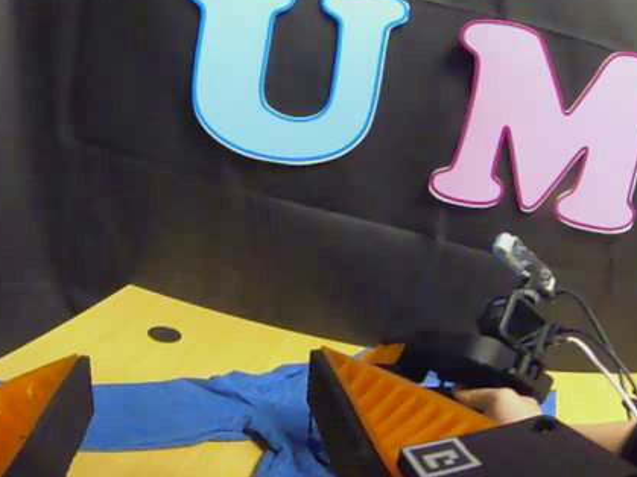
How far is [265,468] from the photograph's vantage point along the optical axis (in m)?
0.411

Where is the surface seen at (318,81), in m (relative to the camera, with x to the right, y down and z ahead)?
(0.006, -0.245, 0.643)

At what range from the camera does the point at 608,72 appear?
0.577m

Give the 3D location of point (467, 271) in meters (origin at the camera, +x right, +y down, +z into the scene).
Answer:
(0.232, 0.064, 0.731)

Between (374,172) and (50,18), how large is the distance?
588mm

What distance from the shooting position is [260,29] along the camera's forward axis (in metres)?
0.606

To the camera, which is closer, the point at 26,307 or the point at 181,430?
the point at 181,430

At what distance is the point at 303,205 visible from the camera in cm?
72.0

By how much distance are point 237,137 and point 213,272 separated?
267mm

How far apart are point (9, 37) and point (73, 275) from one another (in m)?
0.524

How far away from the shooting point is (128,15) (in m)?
0.619

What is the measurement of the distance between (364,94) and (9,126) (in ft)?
1.864

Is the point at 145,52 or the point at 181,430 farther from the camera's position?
the point at 145,52

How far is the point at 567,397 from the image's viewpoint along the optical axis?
0.652 meters

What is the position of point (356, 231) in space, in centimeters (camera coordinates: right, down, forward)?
(5.7, -1.0, 72.8)

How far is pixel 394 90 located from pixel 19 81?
59.3cm

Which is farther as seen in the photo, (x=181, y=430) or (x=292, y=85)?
(x=292, y=85)

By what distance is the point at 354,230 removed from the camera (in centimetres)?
72.7

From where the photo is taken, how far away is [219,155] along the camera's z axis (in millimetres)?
700

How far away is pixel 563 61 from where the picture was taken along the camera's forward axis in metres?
0.595

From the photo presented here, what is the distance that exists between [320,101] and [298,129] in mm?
55
